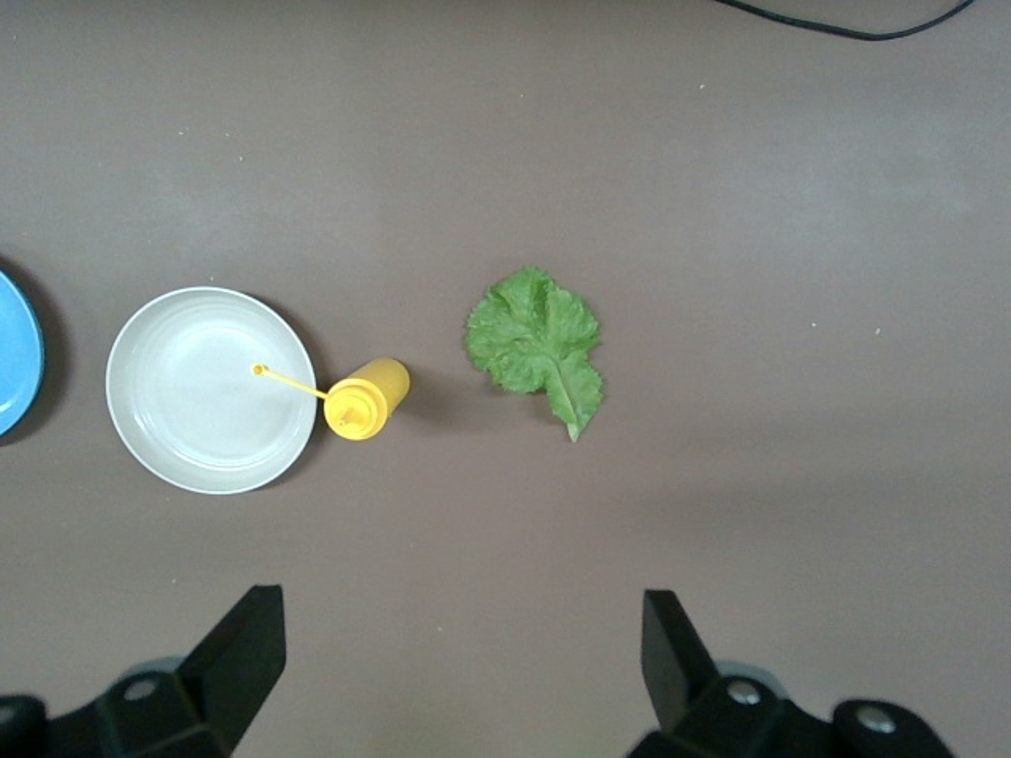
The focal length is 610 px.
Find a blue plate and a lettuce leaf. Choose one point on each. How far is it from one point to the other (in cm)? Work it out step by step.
Blue plate: pixel (19, 324), depth ≈ 56.9 cm
Lettuce leaf: pixel (531, 330), depth ≈ 57.4 cm
Difference across the image ≈ 48.1 cm
Depth difference = 57.4 - 56.9 = 0.5 cm
Total distance = √(difference across the image² + depth difference²) = √(48.1² + 0.5²) = 48.1 cm
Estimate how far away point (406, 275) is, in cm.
58.0
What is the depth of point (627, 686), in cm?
64.4
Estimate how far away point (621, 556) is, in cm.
62.2
